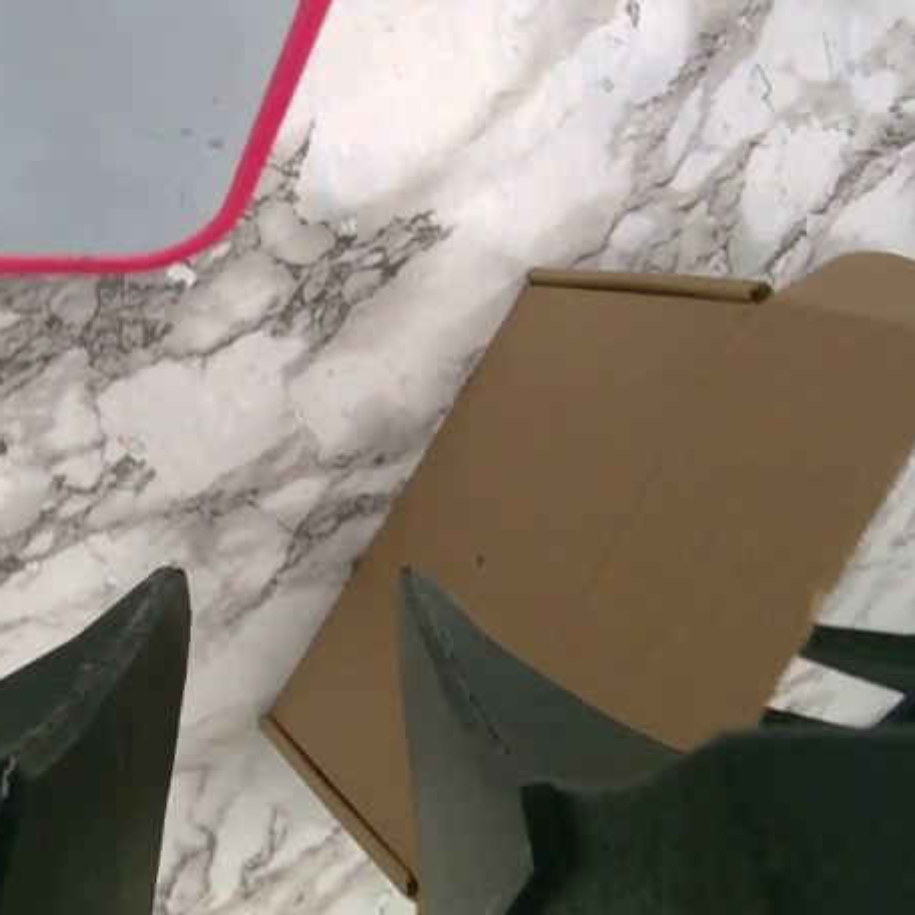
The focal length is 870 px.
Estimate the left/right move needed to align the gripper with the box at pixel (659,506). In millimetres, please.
right by 91 mm
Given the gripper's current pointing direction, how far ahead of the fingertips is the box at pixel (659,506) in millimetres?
roughly 54 mm
